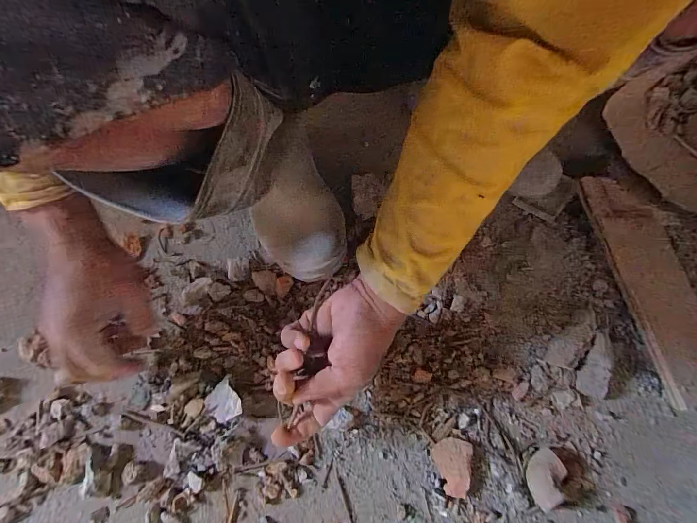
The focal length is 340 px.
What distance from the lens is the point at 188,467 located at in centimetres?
33.5

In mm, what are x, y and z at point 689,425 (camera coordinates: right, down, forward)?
(370, 177, 365)

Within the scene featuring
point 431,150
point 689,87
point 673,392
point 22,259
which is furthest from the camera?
point 689,87

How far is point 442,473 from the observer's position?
1.112ft

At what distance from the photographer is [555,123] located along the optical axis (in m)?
0.24

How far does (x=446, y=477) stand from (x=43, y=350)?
0.45 m

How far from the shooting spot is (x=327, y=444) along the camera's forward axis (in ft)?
1.16

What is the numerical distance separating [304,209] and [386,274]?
0.499ft

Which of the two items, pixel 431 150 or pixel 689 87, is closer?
pixel 431 150

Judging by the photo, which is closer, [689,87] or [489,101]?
[489,101]

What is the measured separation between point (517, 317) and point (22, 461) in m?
0.54

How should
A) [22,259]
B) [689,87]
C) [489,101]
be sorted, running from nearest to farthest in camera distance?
[489,101]
[22,259]
[689,87]

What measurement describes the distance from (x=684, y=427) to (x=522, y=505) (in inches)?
8.05

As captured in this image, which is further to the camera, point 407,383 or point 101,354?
point 407,383

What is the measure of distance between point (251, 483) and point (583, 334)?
0.39 metres

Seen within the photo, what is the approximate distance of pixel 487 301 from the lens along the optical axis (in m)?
0.41

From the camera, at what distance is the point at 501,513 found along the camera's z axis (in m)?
0.33

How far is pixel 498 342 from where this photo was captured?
0.39m

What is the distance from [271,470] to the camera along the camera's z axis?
13.22 inches

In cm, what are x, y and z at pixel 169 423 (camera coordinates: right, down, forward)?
(-18.7, 16.9, 35.2)

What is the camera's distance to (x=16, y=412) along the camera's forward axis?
35.2 cm

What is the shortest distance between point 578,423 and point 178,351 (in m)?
0.45

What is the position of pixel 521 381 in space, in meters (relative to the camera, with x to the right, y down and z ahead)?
(0.190, 0.132, 0.370)
